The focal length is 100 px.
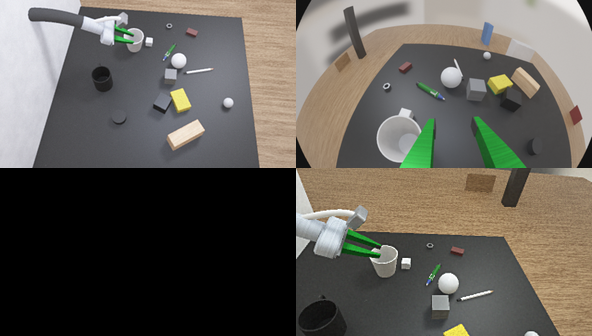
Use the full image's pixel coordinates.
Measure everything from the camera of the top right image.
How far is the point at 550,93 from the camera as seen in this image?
12.70 inches

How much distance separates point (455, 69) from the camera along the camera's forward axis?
291 millimetres

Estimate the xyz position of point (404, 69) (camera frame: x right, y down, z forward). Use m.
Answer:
(-0.157, -0.057, 0.358)

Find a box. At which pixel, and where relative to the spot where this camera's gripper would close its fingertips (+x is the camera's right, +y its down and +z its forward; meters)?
(511, 99), offset (0.193, 0.012, 0.160)

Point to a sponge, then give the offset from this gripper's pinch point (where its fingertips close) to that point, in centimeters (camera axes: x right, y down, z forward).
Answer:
[499,84], offset (18.1, -3.4, 21.8)

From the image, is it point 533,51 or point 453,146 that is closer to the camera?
point 453,146

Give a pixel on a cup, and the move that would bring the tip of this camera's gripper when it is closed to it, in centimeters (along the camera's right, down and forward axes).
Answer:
(397, 137), offset (-12.0, 9.2, 10.7)

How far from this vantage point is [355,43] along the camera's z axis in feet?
5.09

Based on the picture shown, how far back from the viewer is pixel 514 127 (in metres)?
0.23

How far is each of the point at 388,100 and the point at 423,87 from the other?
12.6 cm

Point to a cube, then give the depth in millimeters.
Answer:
(406,113), 224 millimeters

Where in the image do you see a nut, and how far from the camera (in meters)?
(386, 85), 0.310 meters

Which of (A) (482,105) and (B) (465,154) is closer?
(B) (465,154)

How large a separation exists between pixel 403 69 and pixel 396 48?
88.53 inches

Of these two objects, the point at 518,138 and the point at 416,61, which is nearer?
the point at 518,138

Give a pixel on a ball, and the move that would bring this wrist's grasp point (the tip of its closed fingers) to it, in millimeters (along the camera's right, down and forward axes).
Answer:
(451,77), offset (12, -53, 197)

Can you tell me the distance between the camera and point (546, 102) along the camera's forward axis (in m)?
0.28

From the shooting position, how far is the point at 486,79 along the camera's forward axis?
14.36 inches

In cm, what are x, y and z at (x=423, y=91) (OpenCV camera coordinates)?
(-6.6, 2.5, 31.0)

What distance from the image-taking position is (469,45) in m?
2.42

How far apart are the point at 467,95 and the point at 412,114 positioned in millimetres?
170

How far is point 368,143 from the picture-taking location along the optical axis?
17.3 cm

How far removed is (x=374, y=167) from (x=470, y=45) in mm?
2714
